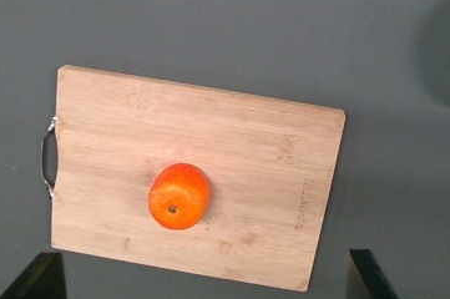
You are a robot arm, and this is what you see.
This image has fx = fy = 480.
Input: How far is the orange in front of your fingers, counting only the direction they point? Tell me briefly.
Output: The orange: 35.3 cm.
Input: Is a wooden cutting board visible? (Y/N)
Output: Y
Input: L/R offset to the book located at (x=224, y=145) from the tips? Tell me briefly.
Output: I don't see any book in this image.
